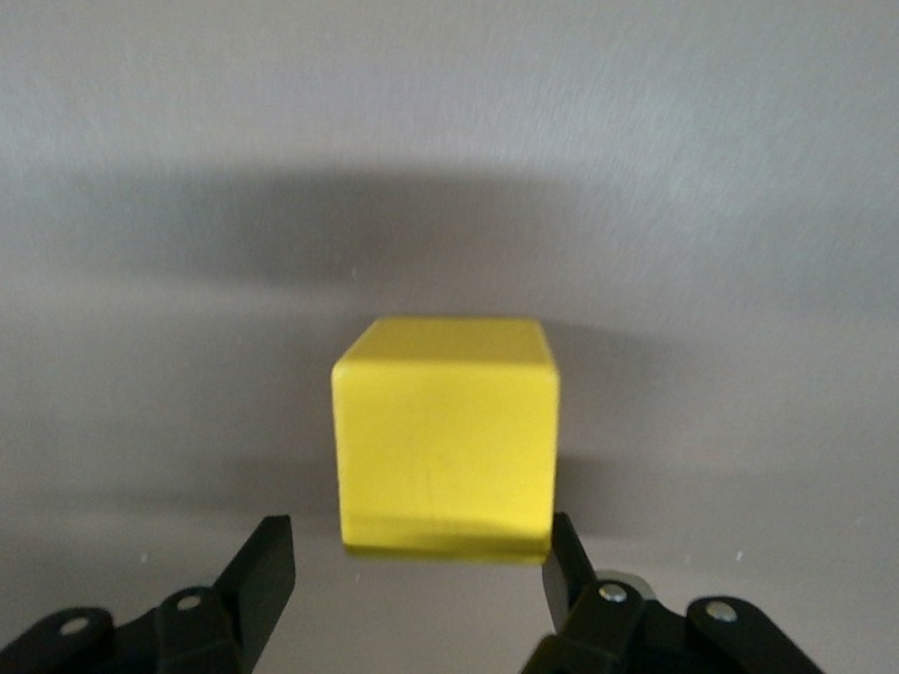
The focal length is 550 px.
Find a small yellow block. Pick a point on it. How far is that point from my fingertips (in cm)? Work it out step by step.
Where the fingertips would meet: at (417, 537), depth: about 16.4 cm
Small yellow block: at (447, 400), depth: about 12.1 cm
Ahead = object depth - fingertip depth = 12.1 - 16.4 = -4.3 cm
Right of the fingertips: about 1.0 cm
Down from the fingertips: about -4.6 cm
Distance = sqrt(ahead^2 + right^2 + down^2) = sqrt((-4.3)^2 + 1.0^2 + (-4.6)^2) = 6.4 cm
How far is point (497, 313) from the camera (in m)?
0.162
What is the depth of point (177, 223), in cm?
16.2
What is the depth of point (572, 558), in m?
0.129
